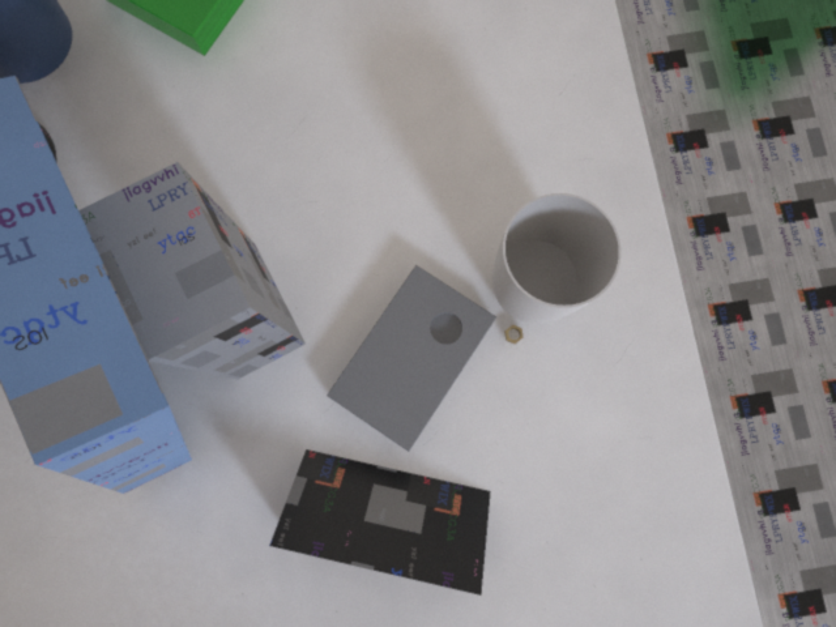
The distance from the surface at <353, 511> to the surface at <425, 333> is 10 centimetres.
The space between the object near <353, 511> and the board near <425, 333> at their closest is 1 centimetre.
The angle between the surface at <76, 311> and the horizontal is 19°.
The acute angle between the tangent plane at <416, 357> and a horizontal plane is 0°.
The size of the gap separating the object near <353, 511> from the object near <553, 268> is 10 centimetres.
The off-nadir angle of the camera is 9°.
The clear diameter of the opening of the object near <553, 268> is 5 centimetres.
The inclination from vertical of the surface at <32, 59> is 7°.
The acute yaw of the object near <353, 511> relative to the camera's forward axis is 77°.
